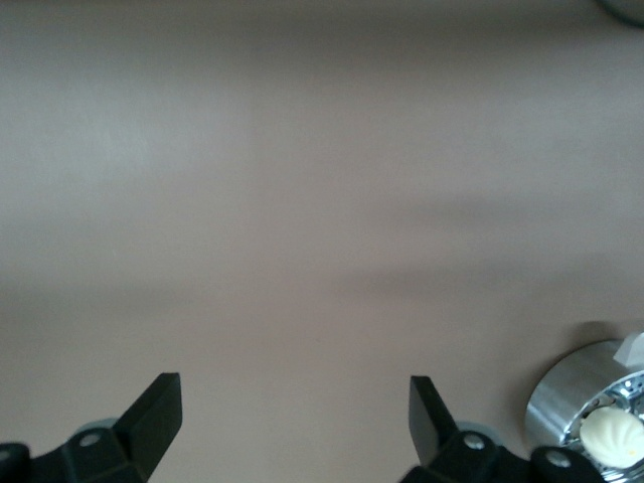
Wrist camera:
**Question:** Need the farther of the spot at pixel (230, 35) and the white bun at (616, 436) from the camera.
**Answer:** the white bun at (616, 436)

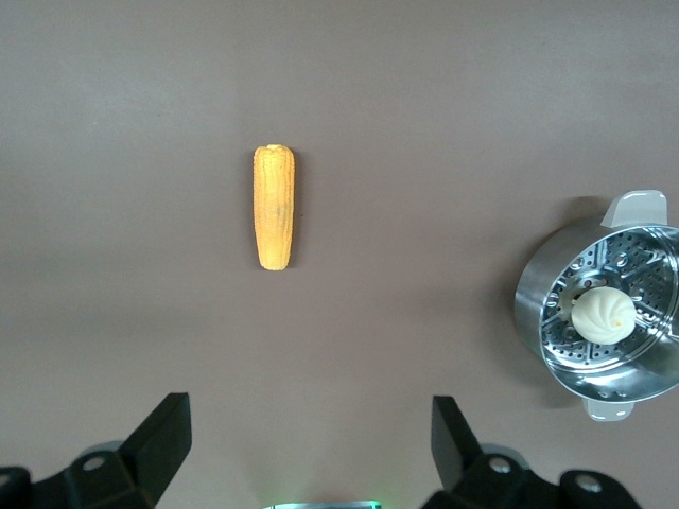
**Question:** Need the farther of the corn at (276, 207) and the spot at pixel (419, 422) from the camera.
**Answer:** the spot at pixel (419, 422)

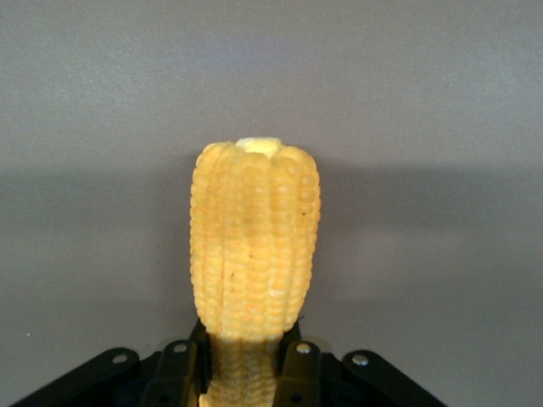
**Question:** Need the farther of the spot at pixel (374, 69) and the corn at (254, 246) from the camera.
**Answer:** the spot at pixel (374, 69)

